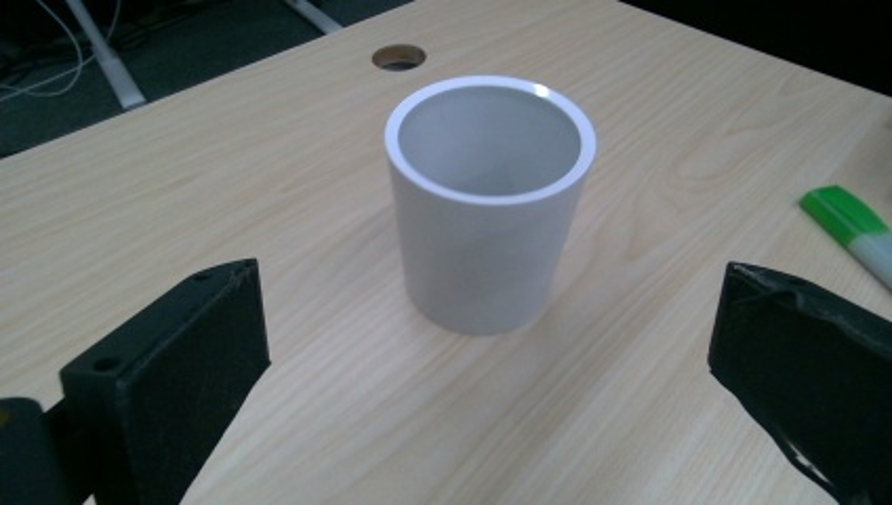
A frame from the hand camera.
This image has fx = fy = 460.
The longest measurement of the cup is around twelve centimetres.
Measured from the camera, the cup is seventeen centimetres away.
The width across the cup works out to seven centimetres.
